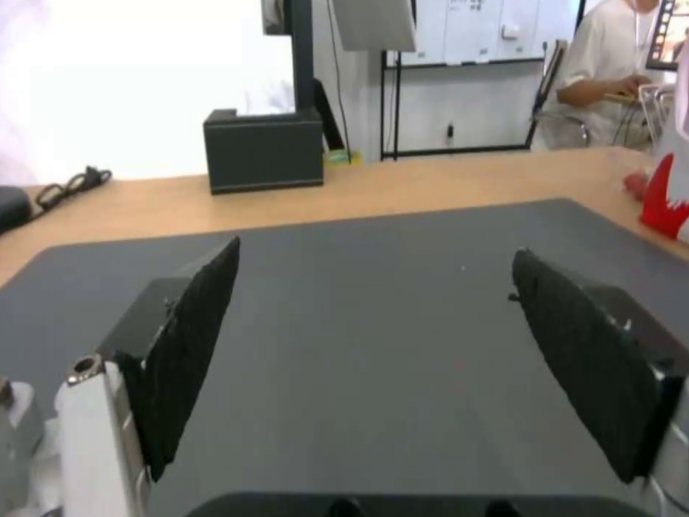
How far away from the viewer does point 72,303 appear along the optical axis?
1.236 feet

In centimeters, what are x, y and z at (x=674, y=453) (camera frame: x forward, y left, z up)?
(7.2, -6.8, -3.0)

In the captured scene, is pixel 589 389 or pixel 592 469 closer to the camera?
pixel 589 389

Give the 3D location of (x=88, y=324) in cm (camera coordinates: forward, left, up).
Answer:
(35.1, 25.3, -4.9)

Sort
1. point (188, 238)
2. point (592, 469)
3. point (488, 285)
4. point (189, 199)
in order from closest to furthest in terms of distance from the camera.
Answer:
point (592, 469), point (488, 285), point (188, 238), point (189, 199)

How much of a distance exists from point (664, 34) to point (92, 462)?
173.9cm

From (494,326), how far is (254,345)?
228 mm

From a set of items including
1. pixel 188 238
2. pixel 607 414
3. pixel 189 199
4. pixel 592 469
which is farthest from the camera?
pixel 189 199

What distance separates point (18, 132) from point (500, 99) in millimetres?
3267

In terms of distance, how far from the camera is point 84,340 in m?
0.332

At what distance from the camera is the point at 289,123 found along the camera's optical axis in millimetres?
618

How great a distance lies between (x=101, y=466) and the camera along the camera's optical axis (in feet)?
0.200

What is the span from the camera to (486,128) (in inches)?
125.00

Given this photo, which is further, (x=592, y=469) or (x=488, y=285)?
(x=488, y=285)

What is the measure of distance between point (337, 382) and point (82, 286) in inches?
12.51

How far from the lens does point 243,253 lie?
45.8 centimetres

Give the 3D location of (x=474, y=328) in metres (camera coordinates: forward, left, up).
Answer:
(0.344, -0.126, -0.050)

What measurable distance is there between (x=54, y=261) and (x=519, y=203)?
2.204 ft

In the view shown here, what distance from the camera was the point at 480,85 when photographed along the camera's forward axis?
3045 mm

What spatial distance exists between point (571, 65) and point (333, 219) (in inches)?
74.14

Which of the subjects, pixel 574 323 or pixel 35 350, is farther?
pixel 35 350

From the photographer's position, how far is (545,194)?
2.035 ft

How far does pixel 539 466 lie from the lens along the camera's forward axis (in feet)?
0.774
